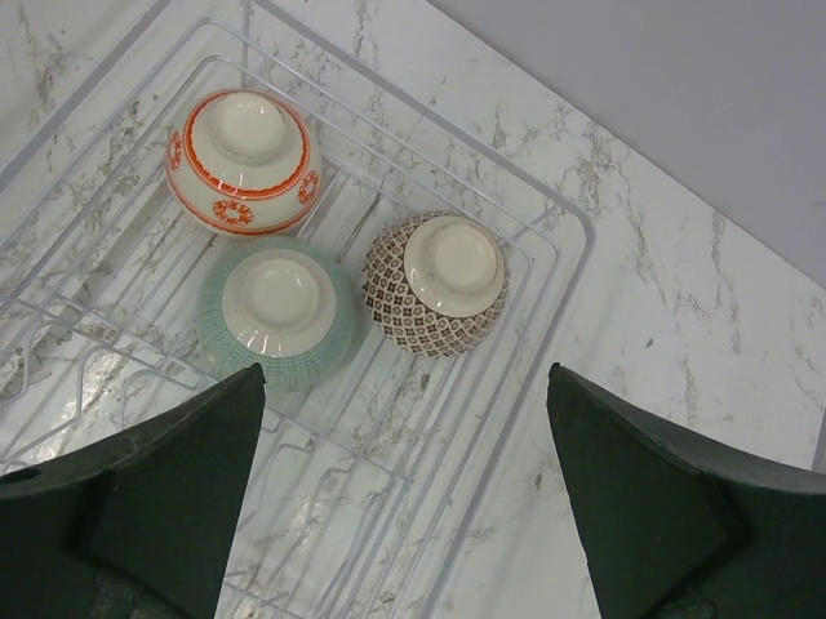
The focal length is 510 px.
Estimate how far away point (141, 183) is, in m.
0.370
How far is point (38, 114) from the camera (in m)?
0.364
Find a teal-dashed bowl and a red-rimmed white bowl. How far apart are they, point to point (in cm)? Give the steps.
Teal-dashed bowl: at (297, 373), depth ~ 32.9 cm
Red-rimmed white bowl: at (241, 154), depth ~ 32.1 cm
Gap in the image plane ~ 14.5 cm
Depth gap = 32.9 - 32.1 = 0.8 cm
Distance = sqrt(gap in the image plane**2 + depth gap**2) = sqrt(14.5**2 + 0.8**2) = 14.5 cm
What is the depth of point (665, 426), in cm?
9.9
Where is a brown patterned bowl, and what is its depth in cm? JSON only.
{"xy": [434, 267], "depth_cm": 33.6}
